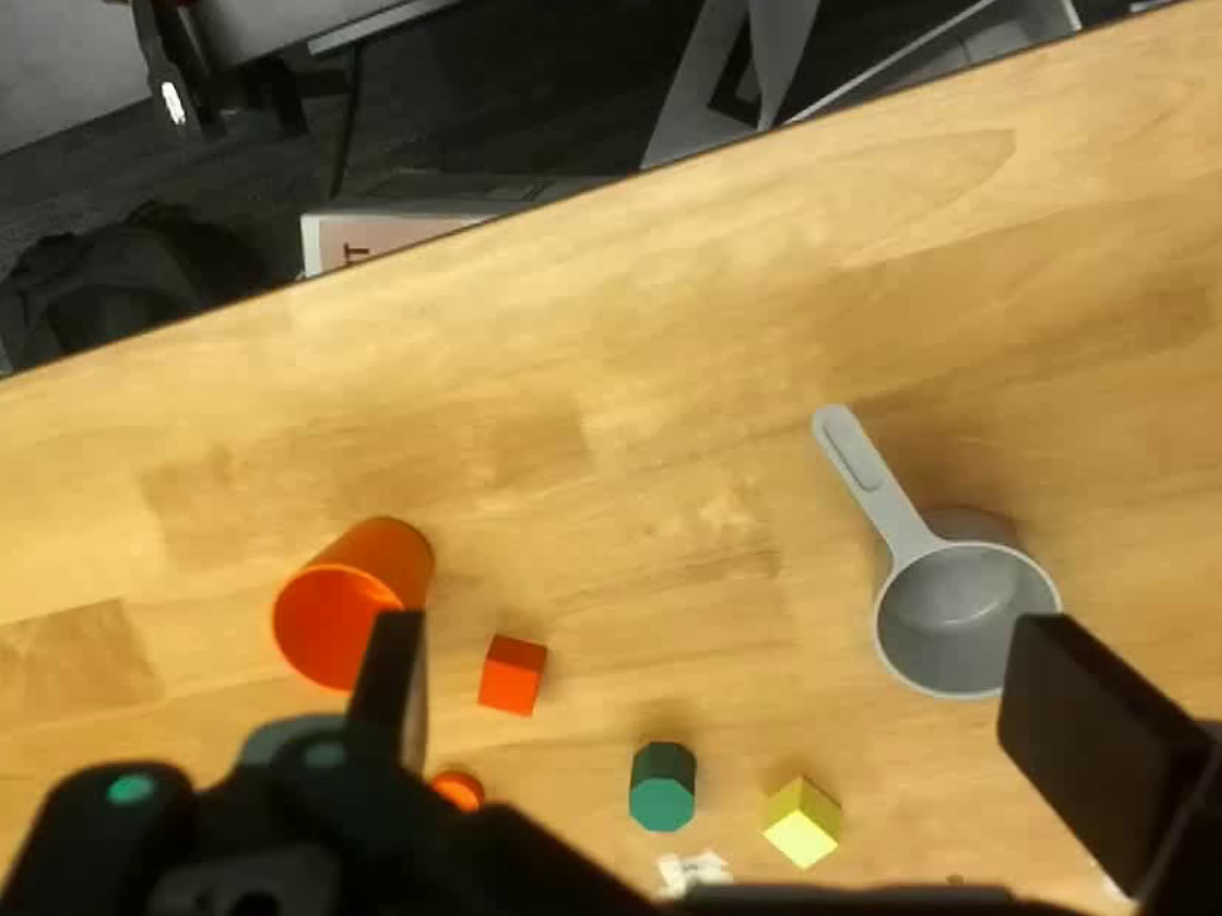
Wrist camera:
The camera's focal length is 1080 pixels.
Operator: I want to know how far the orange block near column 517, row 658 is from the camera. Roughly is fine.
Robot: It's about 0.63 m away.
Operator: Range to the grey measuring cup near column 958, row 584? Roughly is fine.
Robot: Approximately 0.57 m.
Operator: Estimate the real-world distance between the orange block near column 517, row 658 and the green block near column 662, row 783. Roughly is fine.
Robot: It's about 0.11 m.
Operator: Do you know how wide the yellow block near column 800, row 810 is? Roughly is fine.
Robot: That'd be about 0.04 m.
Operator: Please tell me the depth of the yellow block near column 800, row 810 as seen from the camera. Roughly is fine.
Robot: The depth is 0.62 m.
